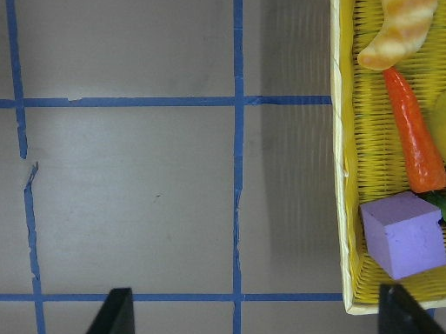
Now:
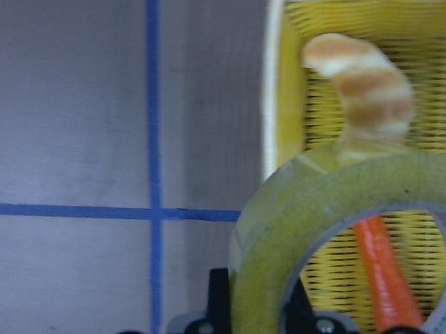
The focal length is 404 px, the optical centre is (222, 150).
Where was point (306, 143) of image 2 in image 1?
[355, 38]
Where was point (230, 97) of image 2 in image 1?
[295, 5]
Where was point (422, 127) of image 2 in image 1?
[442, 21]
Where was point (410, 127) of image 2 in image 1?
[433, 21]
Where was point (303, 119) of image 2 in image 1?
[353, 19]
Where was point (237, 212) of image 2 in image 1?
[301, 97]
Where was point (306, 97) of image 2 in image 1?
[355, 2]
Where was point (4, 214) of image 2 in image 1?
[123, 106]
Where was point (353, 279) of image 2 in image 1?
[391, 145]
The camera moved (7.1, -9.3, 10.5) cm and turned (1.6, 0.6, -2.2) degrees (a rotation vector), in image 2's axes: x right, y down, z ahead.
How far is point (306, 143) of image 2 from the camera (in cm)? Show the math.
Same point in image 1: (355, 38)
Lens distortion: small
With the camera's turn undone = (355, 38) rotated by (-1.6, -0.6, 2.2) degrees = (353, 55)
Disparity in y = 55 - 143 = -88 px
Pixels from centre = 55 - 150 = -95 px
Depth = (focal length * move down - pixels from centre * move ahead) / disparity = (404 * (-9.3) - (-95) * 10.5) / (-88) = (-3757.2 - (-997.5)) / (-88) = -2759.7 / (-88) = 31.4 cm
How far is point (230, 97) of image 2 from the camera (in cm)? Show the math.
Same point in image 1: (295, 5)
Lens distortion: small
With the camera's turn undone = (295, 5) rotated by (-1.6, -0.6, 2.2) degrees = (295, 21)
Disparity in y = 21 - 97 = -76 px
Pixels from centre = 21 - 150 = -129 px
Depth = (focal length * move down - pixels from centre * move ahead) / disparity = (404 * (-9.3) - (-129) * 10.5) / (-76) = (-3757.2 - (-1354.5)) / (-76) = -2402.7 / (-76) = 31.6 cm
